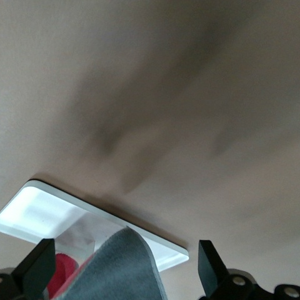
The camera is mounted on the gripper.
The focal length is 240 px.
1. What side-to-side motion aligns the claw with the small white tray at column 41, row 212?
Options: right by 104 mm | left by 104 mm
left by 104 mm
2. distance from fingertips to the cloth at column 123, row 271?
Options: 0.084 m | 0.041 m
0.084 m
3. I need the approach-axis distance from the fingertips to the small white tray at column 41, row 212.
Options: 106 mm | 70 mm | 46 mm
106 mm
